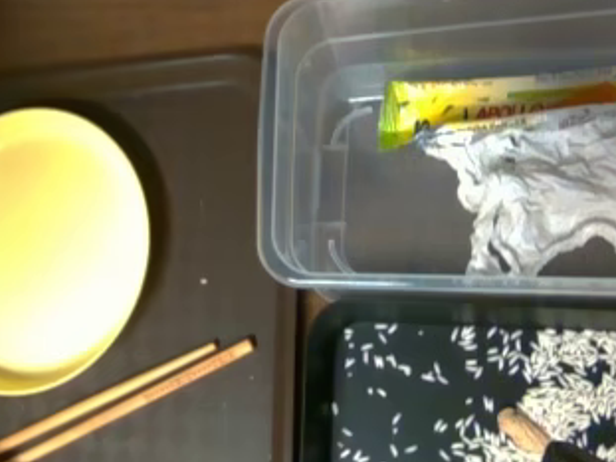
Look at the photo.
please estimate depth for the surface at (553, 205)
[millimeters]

335mm

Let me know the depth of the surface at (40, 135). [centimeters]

41.1cm

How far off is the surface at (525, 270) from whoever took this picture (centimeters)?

33.9cm

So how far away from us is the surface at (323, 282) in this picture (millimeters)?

291mm

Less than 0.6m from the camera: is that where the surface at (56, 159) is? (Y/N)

Y

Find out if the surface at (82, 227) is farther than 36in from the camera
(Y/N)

N

